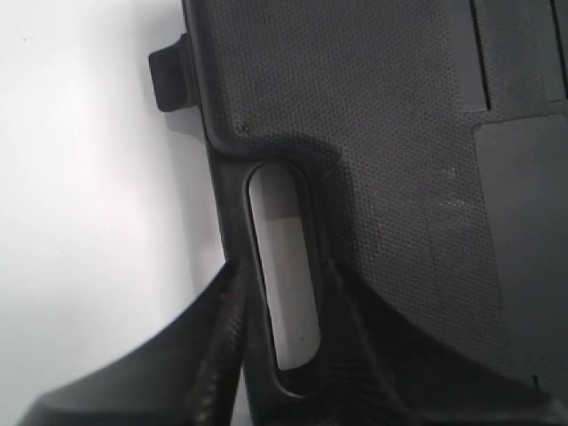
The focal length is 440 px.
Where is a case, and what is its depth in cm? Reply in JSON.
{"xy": [382, 133], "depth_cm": 17.8}
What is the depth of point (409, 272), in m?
0.18
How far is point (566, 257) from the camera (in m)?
0.20
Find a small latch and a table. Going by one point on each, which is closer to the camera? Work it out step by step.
Small latch: at (169, 80), depth ~ 19.7 cm
Table: at (80, 222), depth ~ 21.7 cm
Depths: 19.7 < 21.7
Answer: small latch
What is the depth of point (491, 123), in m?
0.19
